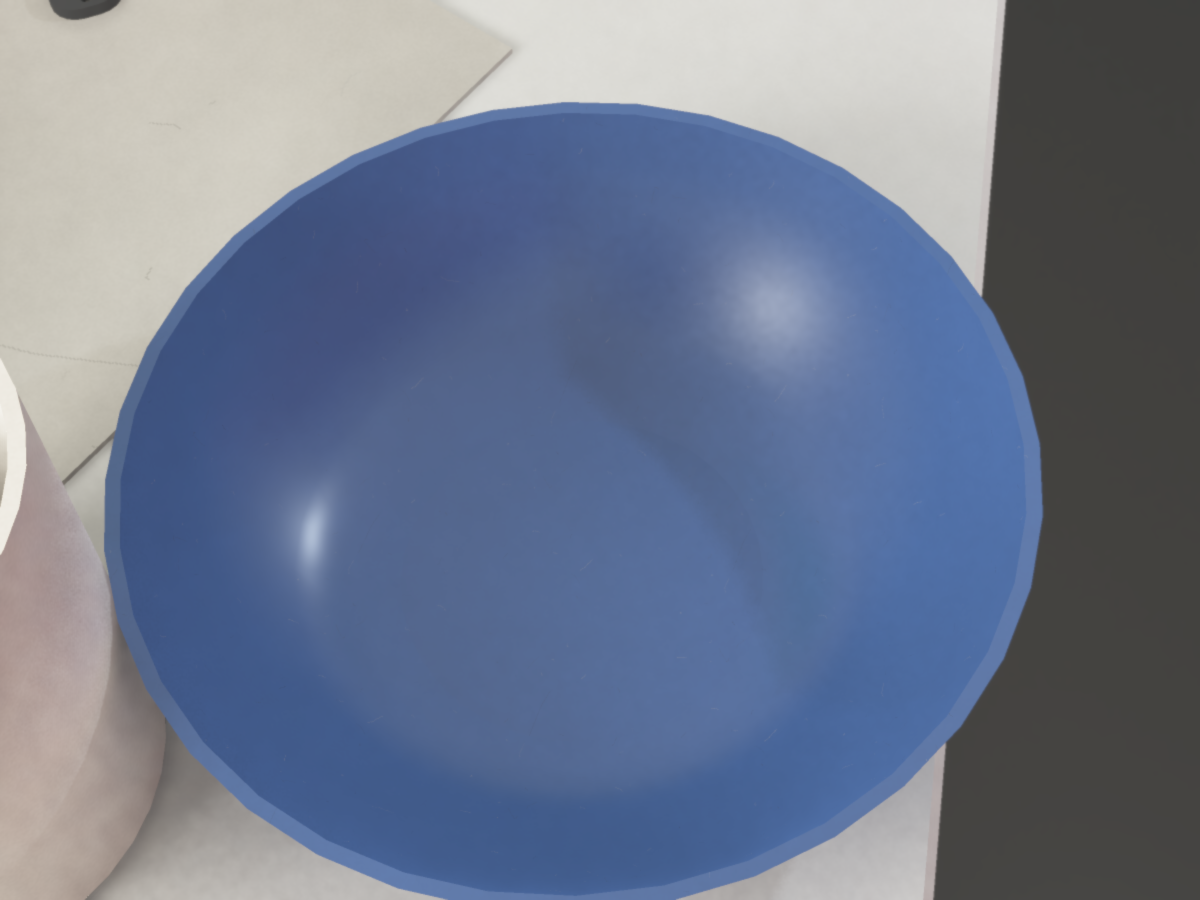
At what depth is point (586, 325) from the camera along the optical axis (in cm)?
47.7

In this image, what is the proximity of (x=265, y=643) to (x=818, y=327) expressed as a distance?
132mm

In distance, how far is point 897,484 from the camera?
0.445 m

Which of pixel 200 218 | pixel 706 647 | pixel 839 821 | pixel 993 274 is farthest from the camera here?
pixel 993 274

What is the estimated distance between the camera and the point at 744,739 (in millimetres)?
430

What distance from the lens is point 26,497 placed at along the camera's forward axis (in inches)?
13.81

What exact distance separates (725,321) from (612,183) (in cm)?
3.8

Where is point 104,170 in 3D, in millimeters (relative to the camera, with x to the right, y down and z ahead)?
(-118, -66, 519)

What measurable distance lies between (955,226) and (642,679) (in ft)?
0.447

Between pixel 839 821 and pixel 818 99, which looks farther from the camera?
pixel 818 99

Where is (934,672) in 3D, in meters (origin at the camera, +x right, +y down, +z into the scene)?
(0.062, 0.041, 0.408)

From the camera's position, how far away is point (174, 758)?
0.441m

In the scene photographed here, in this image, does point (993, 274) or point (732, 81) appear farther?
point (993, 274)

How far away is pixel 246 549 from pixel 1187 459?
813mm

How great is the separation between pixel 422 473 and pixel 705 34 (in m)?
0.142

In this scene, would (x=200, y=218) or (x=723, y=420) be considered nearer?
(x=723, y=420)

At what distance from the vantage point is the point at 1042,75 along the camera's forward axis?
4.267ft

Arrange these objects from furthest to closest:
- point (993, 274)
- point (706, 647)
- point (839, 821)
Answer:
point (993, 274) → point (706, 647) → point (839, 821)

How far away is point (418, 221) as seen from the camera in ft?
1.530

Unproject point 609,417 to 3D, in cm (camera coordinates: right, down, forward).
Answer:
(0.2, -0.7, 47.4)

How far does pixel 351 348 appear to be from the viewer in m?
0.466

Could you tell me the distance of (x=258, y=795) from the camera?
383mm

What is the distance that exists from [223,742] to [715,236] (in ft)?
0.502
